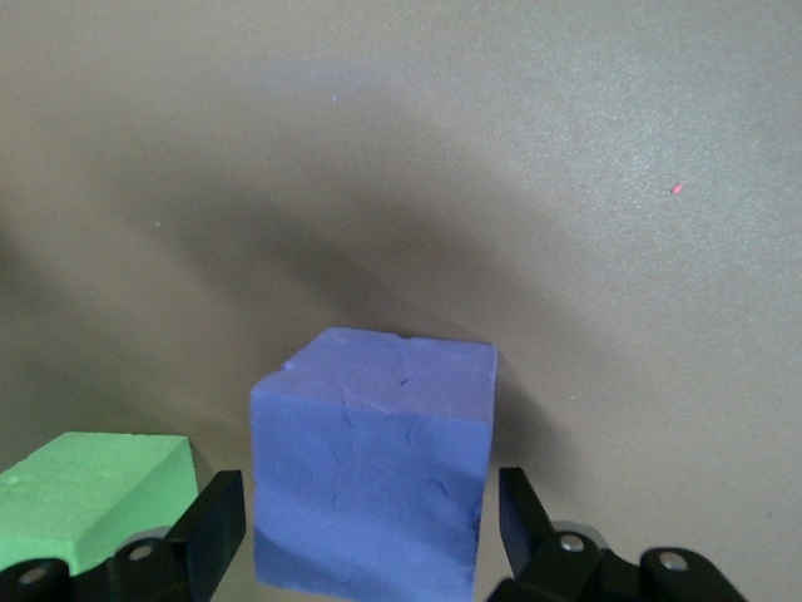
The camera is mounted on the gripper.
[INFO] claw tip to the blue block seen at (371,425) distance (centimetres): 6
